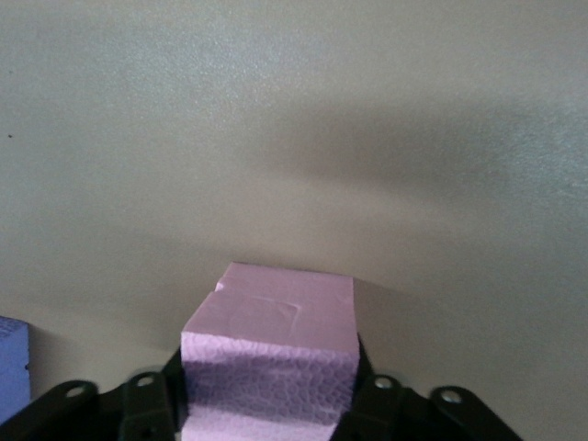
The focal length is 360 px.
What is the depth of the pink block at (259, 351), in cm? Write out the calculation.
True span ≈ 5.9 cm
Edges: (182, 351), (357, 351)
Span in the image = 357 - 182 = 175 px
Distance = focal length × true span / span in the image = 360 × 5.9 / 175 = 12.1 cm
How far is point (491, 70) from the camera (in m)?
0.139
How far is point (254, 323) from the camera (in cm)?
12.6
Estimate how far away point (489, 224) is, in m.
0.157
